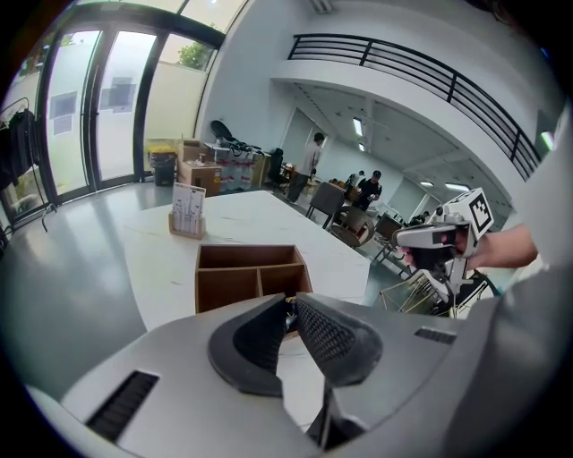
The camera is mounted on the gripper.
Checking: how far is the point at 369,171 from my camera right now? (Unit: metres) 4.52 m
How far do you reckon the point at 260,137 is from the point at 294,129? (Unit: metres) 1.42 m
Determine the additional camera distance of the point at 395,162 over the point at 383,131. (Unit: metres) 1.20 m
how much deeper in the frame is the point at 294,129 than the point at 260,137
(Unit: metres) 0.78 m
In three-dimensional space, how far apart are the point at 369,171 and the point at 246,122? (Unit: metres) 4.51 m
Is the point at 314,199 at less than 3 m from the camera? Write 1 for yes and 0 for no. 1
Measure the point at 395,162 to the point at 383,131, straight line. (Unit: metres) 1.83 m
